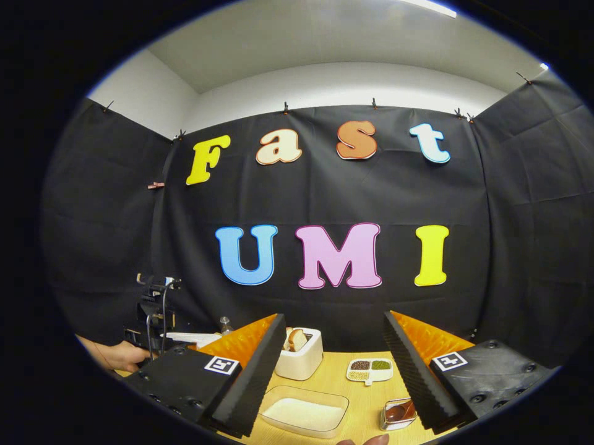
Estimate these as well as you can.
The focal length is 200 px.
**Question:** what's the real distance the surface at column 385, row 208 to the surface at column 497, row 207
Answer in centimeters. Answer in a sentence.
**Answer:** The surface at column 385, row 208 and the surface at column 497, row 207 are 60.1 centimeters apart.

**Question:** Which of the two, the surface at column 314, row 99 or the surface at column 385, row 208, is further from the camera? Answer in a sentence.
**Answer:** Between the surface at column 314, row 99 and the surface at column 385, row 208, the one lying at greater depth is the surface at column 314, row 99.

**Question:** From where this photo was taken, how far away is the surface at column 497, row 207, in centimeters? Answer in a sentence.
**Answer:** The range from the camera to the surface at column 497, row 207 is 57.3 centimeters.

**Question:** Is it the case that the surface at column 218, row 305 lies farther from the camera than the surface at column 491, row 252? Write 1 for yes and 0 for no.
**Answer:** 1

